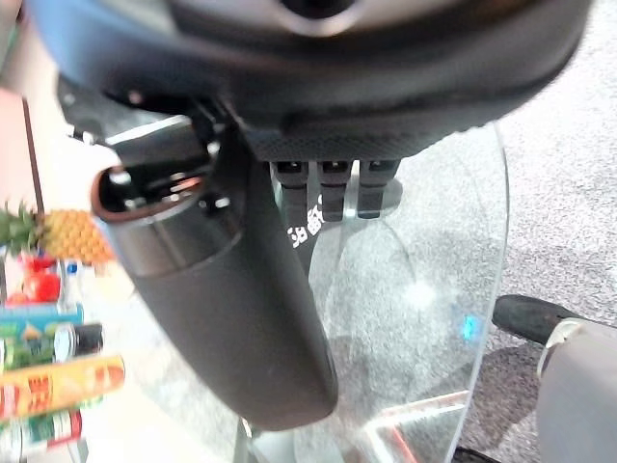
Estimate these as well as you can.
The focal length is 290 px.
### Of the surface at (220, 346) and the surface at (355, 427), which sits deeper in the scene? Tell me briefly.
That would be the surface at (355, 427).

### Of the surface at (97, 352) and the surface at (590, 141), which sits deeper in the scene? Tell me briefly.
That would be the surface at (97, 352).

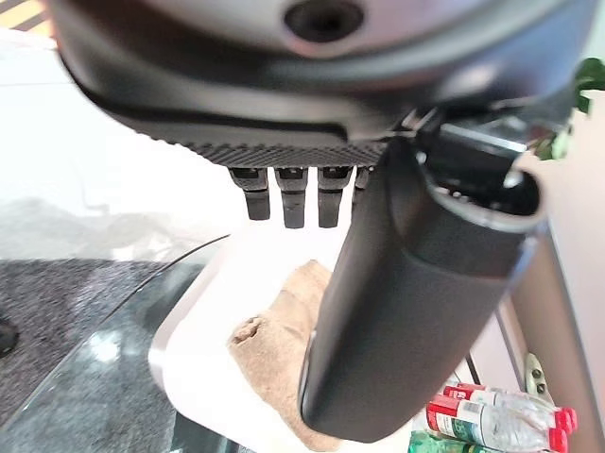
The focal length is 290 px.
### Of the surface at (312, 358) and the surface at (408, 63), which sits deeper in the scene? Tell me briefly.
That would be the surface at (312, 358).

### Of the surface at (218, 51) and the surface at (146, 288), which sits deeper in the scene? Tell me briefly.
That would be the surface at (146, 288).

